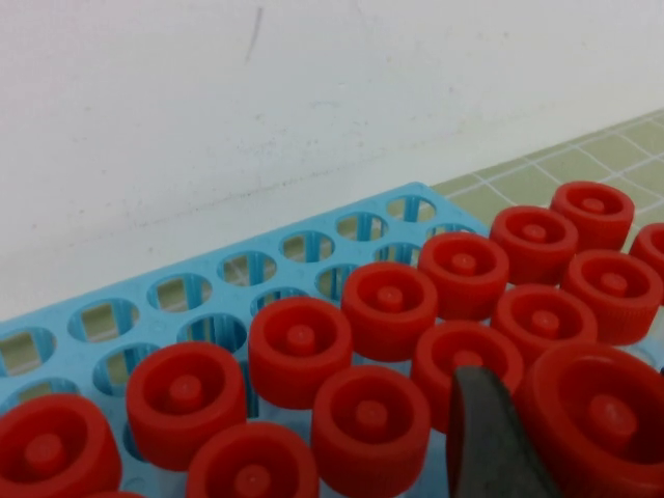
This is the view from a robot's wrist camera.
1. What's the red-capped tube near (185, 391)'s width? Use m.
0.030
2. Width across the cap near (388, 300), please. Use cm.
2.5
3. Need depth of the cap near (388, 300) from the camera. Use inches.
7.1
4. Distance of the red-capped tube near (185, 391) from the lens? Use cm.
15.3
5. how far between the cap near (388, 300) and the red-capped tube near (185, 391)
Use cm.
6.2
